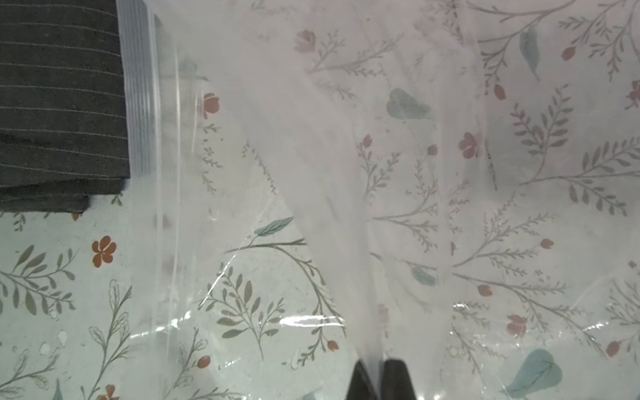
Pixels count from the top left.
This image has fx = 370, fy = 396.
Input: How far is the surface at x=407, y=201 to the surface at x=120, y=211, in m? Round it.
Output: Roughly 0.18 m in a straight line.
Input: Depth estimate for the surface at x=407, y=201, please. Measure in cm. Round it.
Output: The surface at x=407, y=201 sits about 22 cm away.
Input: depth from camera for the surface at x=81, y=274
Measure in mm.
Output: Depth: 263 mm.
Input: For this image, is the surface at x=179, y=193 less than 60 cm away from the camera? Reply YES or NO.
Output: YES
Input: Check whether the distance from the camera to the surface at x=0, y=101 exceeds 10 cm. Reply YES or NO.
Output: YES
